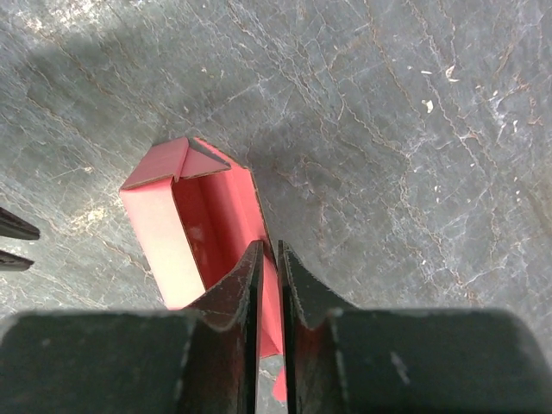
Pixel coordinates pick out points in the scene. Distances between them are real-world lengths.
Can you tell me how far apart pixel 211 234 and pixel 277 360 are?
17.3 cm

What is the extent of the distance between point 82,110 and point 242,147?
9.9cm

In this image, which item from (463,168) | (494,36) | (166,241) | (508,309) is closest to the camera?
(166,241)

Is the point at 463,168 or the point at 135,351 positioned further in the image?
the point at 463,168

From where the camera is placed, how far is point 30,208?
0.216m

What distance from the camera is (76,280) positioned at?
240mm

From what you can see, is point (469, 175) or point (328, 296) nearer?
point (328, 296)

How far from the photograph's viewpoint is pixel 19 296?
0.237m

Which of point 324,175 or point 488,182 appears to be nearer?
point 324,175

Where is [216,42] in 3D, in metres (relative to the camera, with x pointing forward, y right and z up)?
(0.199, -0.035, 0.098)

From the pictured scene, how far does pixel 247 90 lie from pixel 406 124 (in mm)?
115

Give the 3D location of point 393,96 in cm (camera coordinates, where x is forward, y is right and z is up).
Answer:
(22.9, 8.1, 7.6)

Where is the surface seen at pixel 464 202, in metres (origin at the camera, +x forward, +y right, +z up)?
(0.272, 0.154, 0.004)

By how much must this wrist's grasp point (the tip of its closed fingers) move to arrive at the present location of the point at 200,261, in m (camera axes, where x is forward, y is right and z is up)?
(0.009, -0.033, -0.007)

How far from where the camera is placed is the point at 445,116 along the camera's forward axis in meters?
0.241

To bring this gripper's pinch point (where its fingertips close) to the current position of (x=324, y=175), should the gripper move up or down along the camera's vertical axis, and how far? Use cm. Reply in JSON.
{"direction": "up", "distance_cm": 4.1}

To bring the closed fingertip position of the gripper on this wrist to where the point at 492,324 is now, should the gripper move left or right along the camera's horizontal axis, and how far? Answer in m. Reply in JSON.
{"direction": "right", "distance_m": 0.024}

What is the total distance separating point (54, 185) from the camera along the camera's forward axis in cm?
21.3

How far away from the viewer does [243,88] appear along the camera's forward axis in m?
0.211

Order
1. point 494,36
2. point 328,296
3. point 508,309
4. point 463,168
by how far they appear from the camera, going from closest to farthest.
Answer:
point 328,296 → point 494,36 → point 463,168 → point 508,309

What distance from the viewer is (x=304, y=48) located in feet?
0.683

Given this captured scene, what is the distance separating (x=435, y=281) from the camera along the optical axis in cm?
29.9

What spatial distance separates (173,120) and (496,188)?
0.255m

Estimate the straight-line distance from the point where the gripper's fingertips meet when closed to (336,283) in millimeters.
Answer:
149

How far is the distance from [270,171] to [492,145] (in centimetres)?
17.3

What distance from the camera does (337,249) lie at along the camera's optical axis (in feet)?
0.880

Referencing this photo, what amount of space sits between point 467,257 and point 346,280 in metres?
0.112
